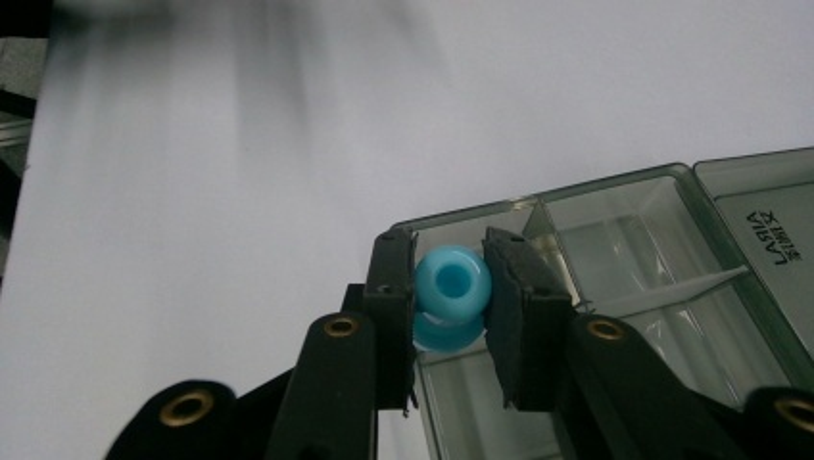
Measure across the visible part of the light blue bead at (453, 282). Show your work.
Actual span ~ 1.5 cm
Opposite edges: (453, 246), (453, 322)
Span in pixels = 322 - 246 = 76 px
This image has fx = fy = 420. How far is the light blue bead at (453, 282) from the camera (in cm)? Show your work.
Depth = focal length * actual span / span in pixels = 420 * 1.5 / 76 = 8.3 cm
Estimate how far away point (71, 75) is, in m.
0.273
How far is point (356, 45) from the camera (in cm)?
27.5
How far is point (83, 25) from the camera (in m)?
0.294
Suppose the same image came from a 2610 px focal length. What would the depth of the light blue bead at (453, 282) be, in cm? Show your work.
Depth = focal length * actual span / span in pixels = 2610 * 1.5 / 76 = 51.5 cm
